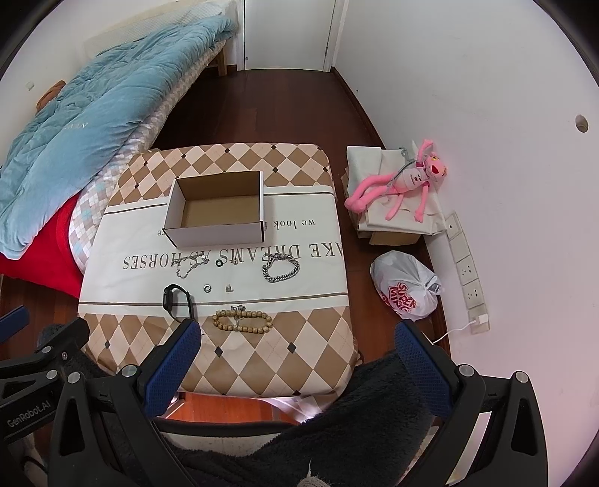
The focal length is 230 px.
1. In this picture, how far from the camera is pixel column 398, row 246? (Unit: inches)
About 37 in.
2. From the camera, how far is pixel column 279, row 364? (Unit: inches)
I'd estimate 13 in.
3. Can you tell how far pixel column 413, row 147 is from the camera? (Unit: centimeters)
Depth: 85 cm.
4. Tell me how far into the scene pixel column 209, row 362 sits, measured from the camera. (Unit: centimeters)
Around 33 cm.
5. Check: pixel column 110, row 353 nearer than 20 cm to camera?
No
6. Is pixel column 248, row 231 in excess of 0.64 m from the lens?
No
